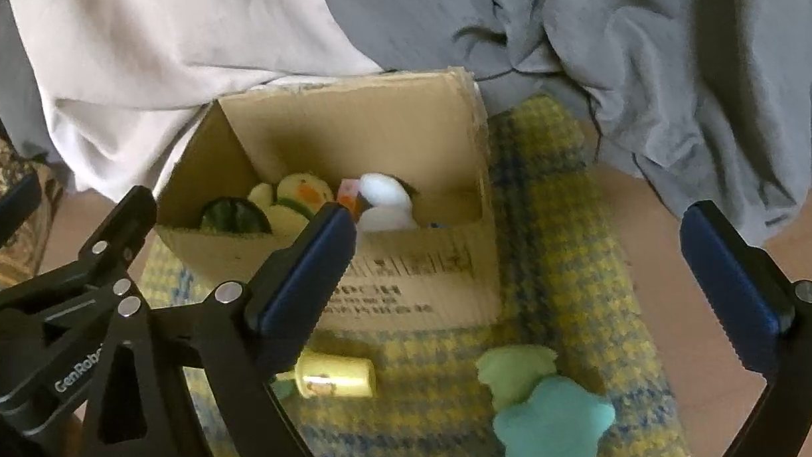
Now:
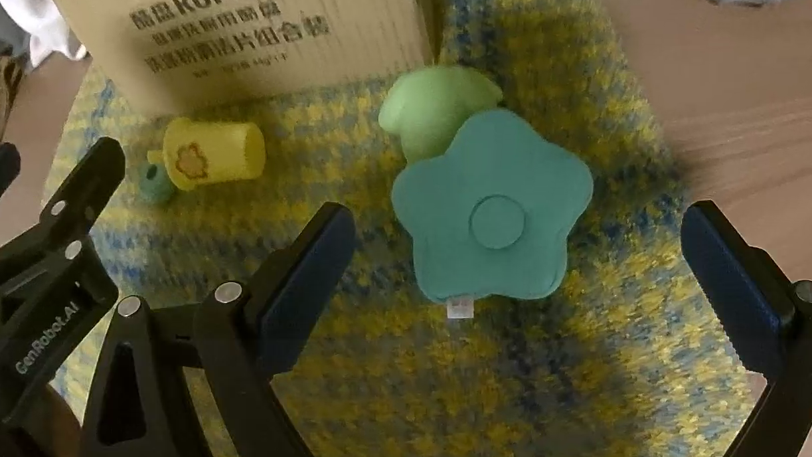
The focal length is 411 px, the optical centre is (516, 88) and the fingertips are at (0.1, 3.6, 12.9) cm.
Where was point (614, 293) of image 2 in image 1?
out of view
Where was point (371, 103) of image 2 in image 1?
[456, 344]
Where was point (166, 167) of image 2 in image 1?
[297, 383]
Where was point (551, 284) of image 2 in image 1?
out of view
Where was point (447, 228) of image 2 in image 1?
[530, 442]
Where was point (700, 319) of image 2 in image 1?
out of view
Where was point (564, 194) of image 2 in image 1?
[597, 420]
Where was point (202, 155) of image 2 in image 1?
[331, 382]
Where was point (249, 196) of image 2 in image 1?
[366, 406]
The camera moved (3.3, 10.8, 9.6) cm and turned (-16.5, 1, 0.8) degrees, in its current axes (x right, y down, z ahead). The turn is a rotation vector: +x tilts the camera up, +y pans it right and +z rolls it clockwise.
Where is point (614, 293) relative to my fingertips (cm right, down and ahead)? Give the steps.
Same point in image 1: out of view, so can't triangulate
Depth ≈ 15.9 cm
Right of the camera ≈ 4.3 cm
Down from the camera ≈ 8.9 cm
Offset = (right, down, depth) − fingertips = (4.3, 8.9, 15.9) − (0.1, 3.6, 12.9) = (4.2, 5.3, 3.0) cm
Between the fingers? no
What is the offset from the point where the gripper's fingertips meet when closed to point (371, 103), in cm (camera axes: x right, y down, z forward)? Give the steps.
Same point in image 1: (456, 344)
Lens distortion: too large to triangulate
Depth ≈ 22.6 cm
Right of the camera ≈ -8.3 cm
Down from the camera ≈ 0.8 cm
Offset = (right, down, depth) − fingertips = (-8.3, 0.8, 22.6) − (0.1, 3.6, 12.9) = (-8.4, -2.8, 9.7) cm
Between the fingers? no
